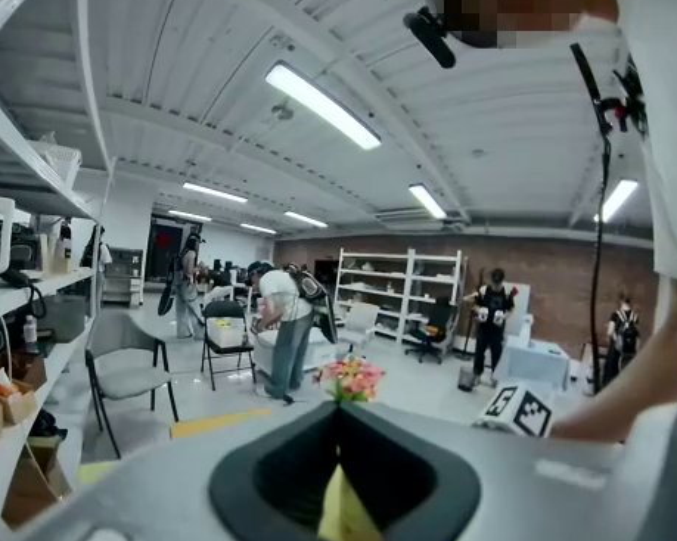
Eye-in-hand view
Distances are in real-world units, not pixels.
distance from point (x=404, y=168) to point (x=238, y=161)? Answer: Around 8.7 ft.
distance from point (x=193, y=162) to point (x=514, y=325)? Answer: Around 20.3 ft.
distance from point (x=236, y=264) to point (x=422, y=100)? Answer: Around 15.0 ft.
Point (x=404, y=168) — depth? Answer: Around 10.3 ft.
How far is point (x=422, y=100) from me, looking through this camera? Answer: Around 5.9 ft.
